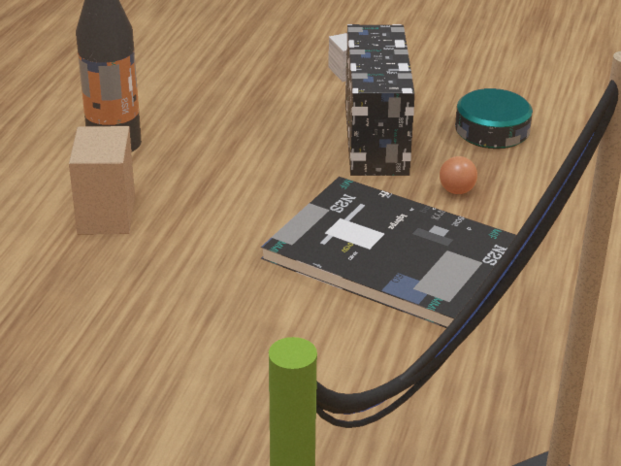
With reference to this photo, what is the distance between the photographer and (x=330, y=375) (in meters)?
1.090

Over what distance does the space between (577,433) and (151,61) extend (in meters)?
0.779

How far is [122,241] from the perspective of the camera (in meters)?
1.252

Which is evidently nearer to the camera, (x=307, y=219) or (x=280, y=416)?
(x=280, y=416)

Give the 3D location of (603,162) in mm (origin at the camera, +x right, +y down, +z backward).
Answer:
(183, -44, -784)

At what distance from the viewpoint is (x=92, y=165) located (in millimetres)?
1215

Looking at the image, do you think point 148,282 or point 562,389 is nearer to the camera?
point 562,389

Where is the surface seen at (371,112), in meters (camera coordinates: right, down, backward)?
(0.063, -0.126, -1.311)

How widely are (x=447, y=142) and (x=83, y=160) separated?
0.425m

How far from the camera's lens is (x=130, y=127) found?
137.5 centimetres

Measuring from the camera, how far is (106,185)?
1.228 meters

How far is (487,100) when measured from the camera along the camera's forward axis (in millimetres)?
1424

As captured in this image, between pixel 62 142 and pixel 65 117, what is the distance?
0.055 meters

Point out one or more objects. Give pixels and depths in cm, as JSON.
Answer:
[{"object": "ball", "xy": [458, 175], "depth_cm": 130.2}, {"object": "box", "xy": [102, 180], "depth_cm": 122.4}]

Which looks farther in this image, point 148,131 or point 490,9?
point 490,9

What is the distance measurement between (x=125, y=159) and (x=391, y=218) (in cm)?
27.1

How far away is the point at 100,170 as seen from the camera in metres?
1.218

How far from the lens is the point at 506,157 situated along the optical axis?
1390 mm
